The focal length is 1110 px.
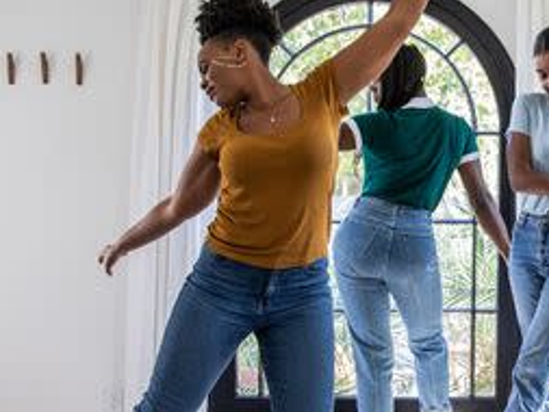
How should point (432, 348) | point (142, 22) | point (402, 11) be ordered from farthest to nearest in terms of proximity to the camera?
1. point (142, 22)
2. point (432, 348)
3. point (402, 11)

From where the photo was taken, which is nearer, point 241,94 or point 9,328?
point 241,94

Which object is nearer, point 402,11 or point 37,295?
point 402,11

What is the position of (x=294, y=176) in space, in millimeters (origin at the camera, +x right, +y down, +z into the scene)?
(46, -66, 2528)

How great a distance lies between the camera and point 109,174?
4.75 meters

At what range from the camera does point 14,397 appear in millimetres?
4854

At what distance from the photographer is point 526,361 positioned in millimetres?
3282

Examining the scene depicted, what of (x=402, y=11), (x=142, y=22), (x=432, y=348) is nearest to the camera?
(x=402, y=11)

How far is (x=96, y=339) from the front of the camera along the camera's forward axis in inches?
189

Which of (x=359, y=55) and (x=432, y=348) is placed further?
(x=432, y=348)

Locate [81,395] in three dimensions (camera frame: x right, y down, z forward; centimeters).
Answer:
(-79, 79, 480)

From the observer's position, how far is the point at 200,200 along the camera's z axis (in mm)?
2812

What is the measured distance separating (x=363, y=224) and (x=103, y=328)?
1601 mm

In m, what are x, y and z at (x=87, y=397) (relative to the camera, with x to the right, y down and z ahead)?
(-0.77, 0.80, 4.79)

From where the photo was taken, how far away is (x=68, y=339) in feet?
15.8

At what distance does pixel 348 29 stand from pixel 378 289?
1.43m

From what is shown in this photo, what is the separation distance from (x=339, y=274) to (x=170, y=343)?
114 centimetres

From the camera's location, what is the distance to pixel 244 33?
8.57ft

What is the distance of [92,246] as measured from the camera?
4773mm

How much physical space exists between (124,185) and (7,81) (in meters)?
0.64

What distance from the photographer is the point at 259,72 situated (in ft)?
8.57

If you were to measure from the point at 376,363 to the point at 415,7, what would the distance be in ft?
5.26

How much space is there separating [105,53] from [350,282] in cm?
167
